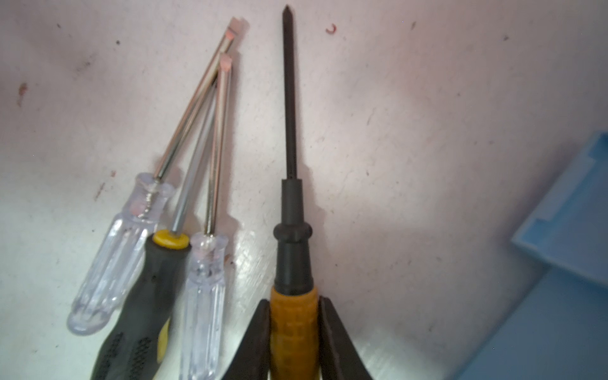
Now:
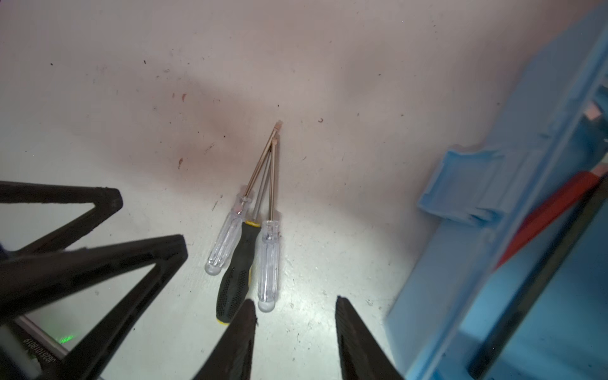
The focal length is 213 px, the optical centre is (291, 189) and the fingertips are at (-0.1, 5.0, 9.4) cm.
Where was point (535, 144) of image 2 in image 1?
out of view
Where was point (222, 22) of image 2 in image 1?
out of view
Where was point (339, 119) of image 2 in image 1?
[372, 31]
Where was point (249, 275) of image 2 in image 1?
[159, 342]
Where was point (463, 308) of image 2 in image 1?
out of view
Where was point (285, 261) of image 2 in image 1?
[238, 310]
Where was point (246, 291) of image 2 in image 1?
[154, 371]
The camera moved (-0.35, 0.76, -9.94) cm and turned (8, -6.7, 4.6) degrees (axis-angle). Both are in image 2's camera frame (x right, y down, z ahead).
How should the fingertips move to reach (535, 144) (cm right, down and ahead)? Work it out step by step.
In image 1: out of view, so can't triangulate
Depth by eye ≈ 10.5 cm
Right of the camera = (x − centre x) × depth ÷ focal length = (535 − 291) × 10.5 ÷ 213 = 12.0 cm
Down from the camera = (y − centre y) × depth ÷ focal length = (144 − 189) × 10.5 ÷ 213 = -2.2 cm
From the fingertips = (right, down, depth) − fingertips = (12.0, -2.2, 10.5) − (-0.1, 5.0, 9.4) = (12.1, -7.2, 1.1) cm
If I closed now, would that point be between the fingertips? no
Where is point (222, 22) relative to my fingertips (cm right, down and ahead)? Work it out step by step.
In image 1: out of view, so can't triangulate
Depth by eye ≈ 21.5 cm
Right of the camera ≈ -7.0 cm
Down from the camera ≈ -15.9 cm
From the fingertips = (right, down, depth) − fingertips = (-7.0, -15.9, 21.5) − (-0.1, 5.0, 9.4) = (-6.9, -20.9, 12.1) cm
If I closed now, would that point be between the fingertips? no
